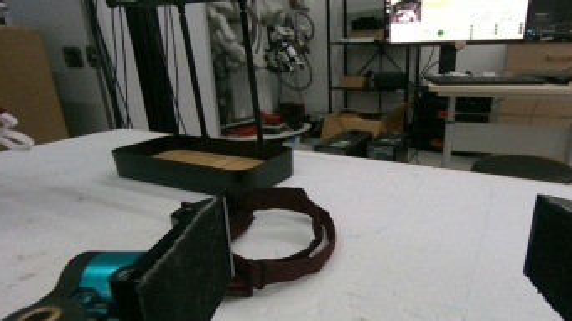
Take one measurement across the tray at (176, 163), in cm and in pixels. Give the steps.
True size ≈ 20.1 cm
Edge pixels: (114, 156), (291, 174)
Apparent size = √((291 − 114)² + (174 − 156)²) = 178 px
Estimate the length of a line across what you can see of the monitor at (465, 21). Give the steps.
True size ≈ 58.5 cm
Edge pixels: (386, 21), (524, 21)
Apparent size = 524 − 386 = 138 px
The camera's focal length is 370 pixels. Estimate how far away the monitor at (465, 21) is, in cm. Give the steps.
Distance = focal length × true size ÷ apparent size = 370 × 58.5 ÷ 138 = 156.8 cm
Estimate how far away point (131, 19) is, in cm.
137.8
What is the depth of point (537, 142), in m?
1.80
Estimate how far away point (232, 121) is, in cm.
302.3
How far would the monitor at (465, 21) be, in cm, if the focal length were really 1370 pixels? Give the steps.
Distance = focal length × true size ÷ apparent size = 1370 × 58.5 ÷ 138 = 580.8 cm
